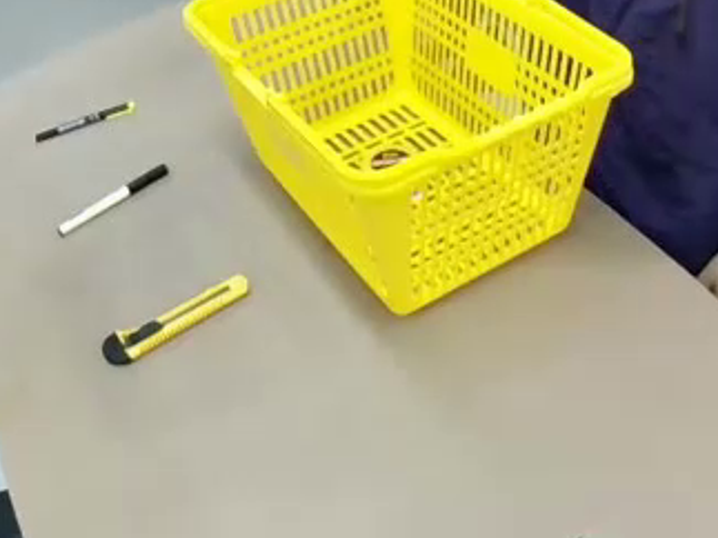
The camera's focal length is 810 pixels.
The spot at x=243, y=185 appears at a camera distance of 83.3 cm.
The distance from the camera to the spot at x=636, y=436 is 57.8 cm.
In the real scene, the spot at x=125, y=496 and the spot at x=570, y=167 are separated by 44.3 cm, point to point.
